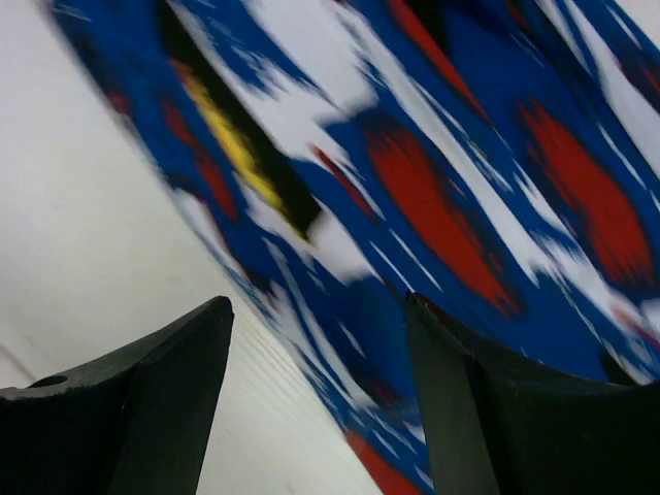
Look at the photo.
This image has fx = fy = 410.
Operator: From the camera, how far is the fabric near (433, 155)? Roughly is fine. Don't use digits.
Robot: eight inches
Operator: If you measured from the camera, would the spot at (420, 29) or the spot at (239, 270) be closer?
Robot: the spot at (420, 29)
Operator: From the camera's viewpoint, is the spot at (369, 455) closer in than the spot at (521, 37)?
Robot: no
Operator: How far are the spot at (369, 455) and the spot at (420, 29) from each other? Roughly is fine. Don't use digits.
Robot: nine inches
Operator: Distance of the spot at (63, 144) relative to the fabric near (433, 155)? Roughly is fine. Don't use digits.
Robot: eight inches
